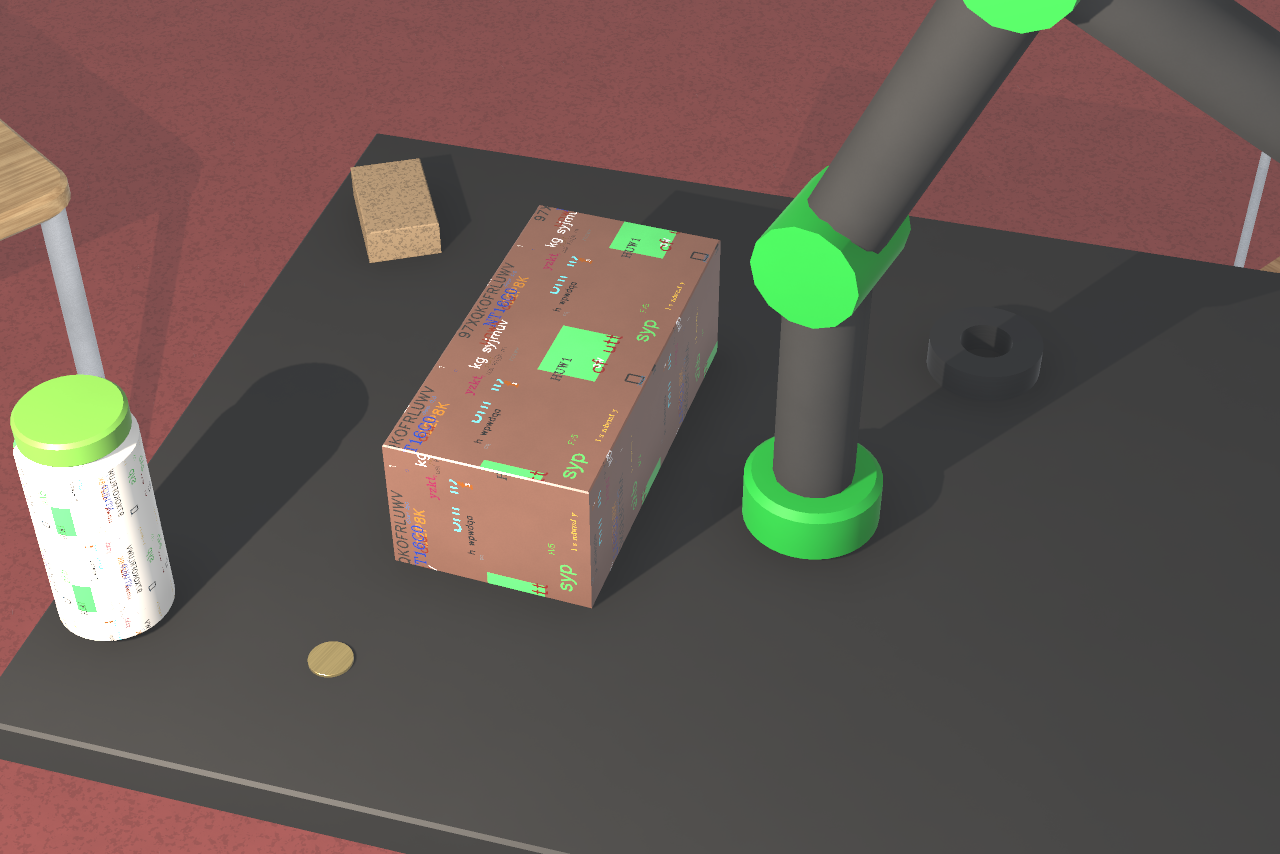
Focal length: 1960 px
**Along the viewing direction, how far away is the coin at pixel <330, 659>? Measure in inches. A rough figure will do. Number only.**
40

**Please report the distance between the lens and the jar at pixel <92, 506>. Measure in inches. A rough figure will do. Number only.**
38

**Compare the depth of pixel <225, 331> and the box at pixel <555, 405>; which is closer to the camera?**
box at pixel <555, 405>

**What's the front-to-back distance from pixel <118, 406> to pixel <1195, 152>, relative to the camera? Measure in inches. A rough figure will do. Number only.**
76

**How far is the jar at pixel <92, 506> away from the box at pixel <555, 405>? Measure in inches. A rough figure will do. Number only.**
10

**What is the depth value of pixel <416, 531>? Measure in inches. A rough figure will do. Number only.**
42

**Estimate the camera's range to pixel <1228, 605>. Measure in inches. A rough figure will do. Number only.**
42

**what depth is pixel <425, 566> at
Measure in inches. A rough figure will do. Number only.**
42

